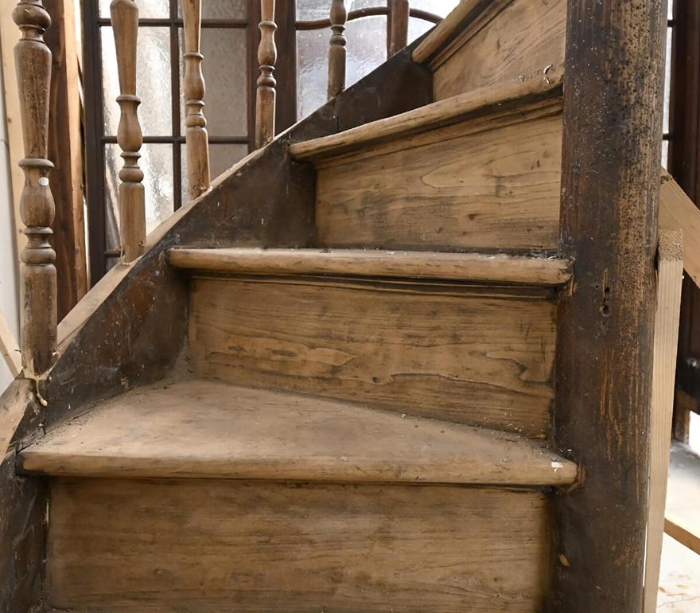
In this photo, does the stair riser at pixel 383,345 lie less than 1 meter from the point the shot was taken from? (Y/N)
N
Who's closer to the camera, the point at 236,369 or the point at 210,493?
point at 210,493
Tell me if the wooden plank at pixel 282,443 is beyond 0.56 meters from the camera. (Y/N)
Y
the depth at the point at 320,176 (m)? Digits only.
1.89
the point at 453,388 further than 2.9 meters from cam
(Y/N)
N
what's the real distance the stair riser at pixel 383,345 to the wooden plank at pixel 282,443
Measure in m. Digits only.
0.24
